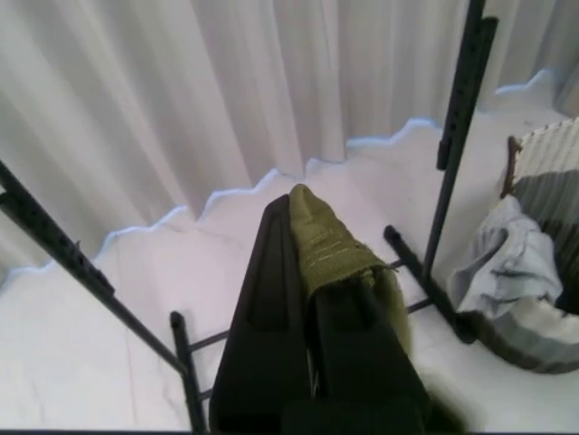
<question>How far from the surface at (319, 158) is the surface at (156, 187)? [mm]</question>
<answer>Measured point to point, the surface at (156, 187) and the surface at (319, 158) are 616mm apart.</answer>
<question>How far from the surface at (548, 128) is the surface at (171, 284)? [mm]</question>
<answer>Measured point to point, the surface at (171, 284) and the surface at (548, 128) are 1093mm apart.</answer>
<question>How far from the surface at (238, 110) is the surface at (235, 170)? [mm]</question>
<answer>Measured point to point, the surface at (235, 170) and the surface at (238, 110) are 239mm apart.</answer>
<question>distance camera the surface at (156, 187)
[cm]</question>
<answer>Along the camera's viewing axis, the surface at (156, 187) is 135cm out.</answer>
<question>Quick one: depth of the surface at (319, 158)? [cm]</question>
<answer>The estimated depth of the surface at (319, 158) from the camera is 150cm.</answer>
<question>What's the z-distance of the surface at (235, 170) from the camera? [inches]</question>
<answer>The distance from the camera to the surface at (235, 170) is 55in.</answer>
